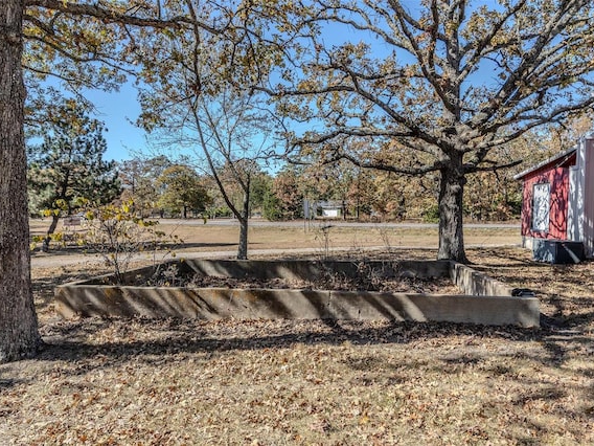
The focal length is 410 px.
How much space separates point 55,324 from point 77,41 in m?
4.30

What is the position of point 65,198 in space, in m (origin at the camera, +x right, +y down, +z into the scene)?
(-9.51, -1.01, 17.05)

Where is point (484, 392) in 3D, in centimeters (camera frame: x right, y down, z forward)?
(156, 140, 338)

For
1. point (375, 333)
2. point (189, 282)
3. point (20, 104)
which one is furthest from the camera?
point (189, 282)

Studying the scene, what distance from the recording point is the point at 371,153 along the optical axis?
490 inches

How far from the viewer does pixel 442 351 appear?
14.3 feet

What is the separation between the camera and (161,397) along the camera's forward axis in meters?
3.42

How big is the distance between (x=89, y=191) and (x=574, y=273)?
1751cm

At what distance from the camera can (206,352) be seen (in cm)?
442

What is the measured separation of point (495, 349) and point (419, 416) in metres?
1.84

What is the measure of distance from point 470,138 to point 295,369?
829 cm

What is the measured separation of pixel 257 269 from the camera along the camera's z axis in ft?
28.0

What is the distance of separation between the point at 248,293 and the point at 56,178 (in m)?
14.8

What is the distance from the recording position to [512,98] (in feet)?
31.3

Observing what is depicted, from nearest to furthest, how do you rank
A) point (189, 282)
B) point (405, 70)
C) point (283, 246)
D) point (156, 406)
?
point (156, 406), point (189, 282), point (405, 70), point (283, 246)

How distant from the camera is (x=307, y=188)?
36394 mm

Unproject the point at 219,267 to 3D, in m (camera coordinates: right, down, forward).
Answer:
(-1.65, 0.94, 8.74)

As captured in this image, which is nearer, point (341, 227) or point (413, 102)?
point (413, 102)

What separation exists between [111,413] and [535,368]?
3.77 m

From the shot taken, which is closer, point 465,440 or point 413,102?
point 465,440

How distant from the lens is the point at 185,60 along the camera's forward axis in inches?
336

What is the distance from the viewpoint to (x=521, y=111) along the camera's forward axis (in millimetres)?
9144

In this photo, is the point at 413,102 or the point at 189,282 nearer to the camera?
the point at 189,282
